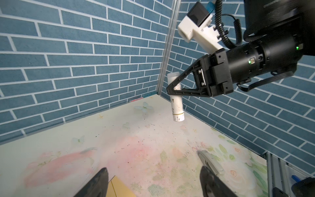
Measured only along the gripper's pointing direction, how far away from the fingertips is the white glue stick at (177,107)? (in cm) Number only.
15.1
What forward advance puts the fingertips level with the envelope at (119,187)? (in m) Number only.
0.130
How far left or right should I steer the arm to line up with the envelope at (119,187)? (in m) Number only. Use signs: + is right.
-0.097
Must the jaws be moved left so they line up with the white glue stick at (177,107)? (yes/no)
no
